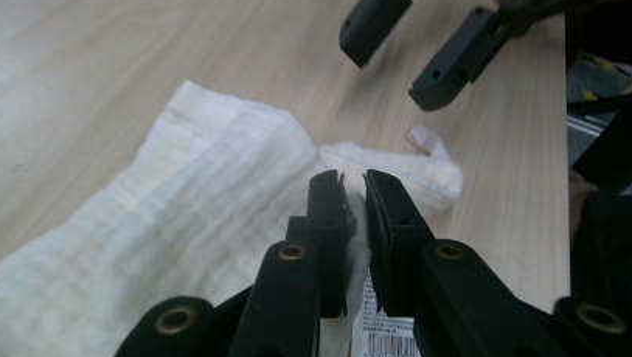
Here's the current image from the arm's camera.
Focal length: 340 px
Find a white cloth and give the pixel. Not visible? Then just say missing.
(185, 216)
Report the point-to-point distance between the spot at pixel (160, 202) and the spot at pixel (62, 81). Roughly is fine. Don't use digits.
One hundred twenty-one millimetres
Where in the image can you see the counter? Not visible? Then just say missing.
(107, 61)
